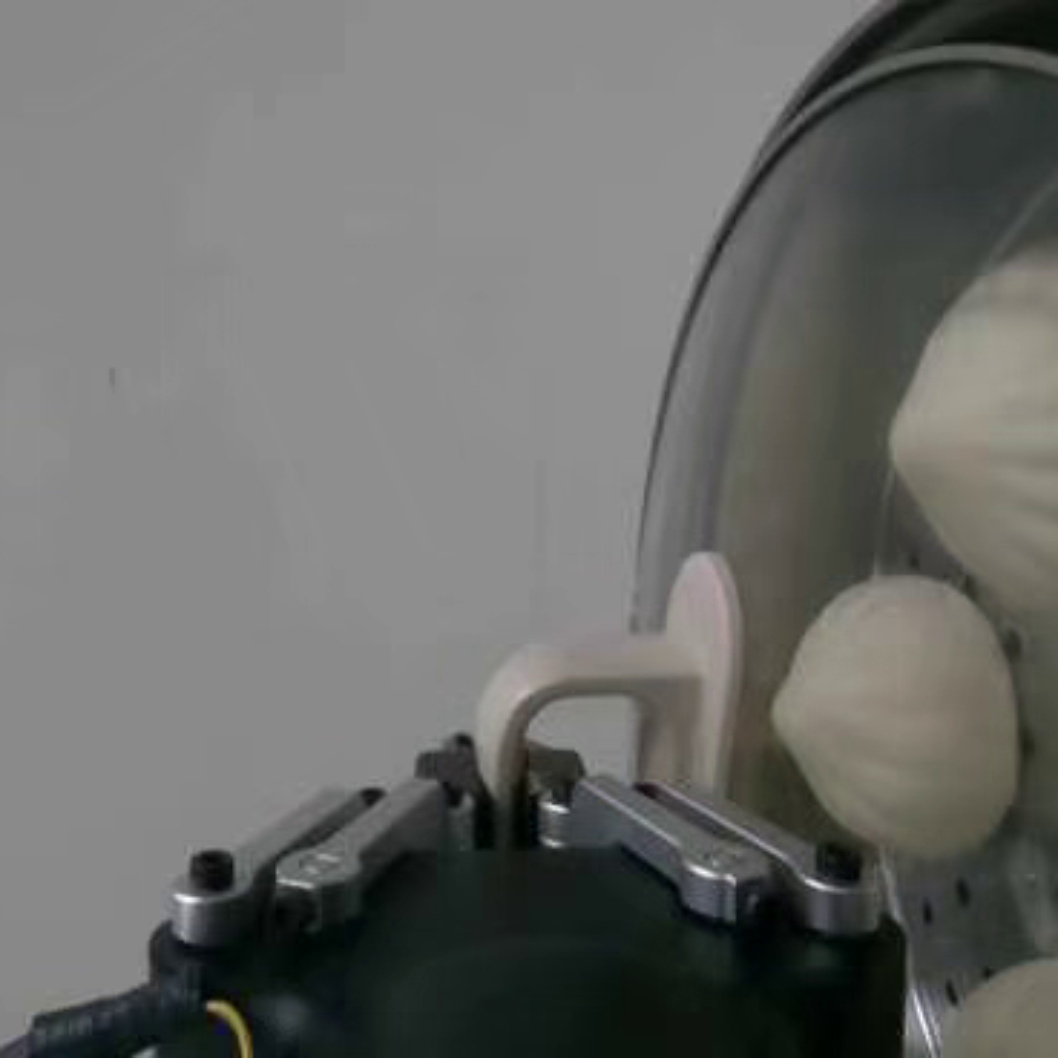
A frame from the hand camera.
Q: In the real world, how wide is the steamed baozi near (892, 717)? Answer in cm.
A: 6.0 centimeters
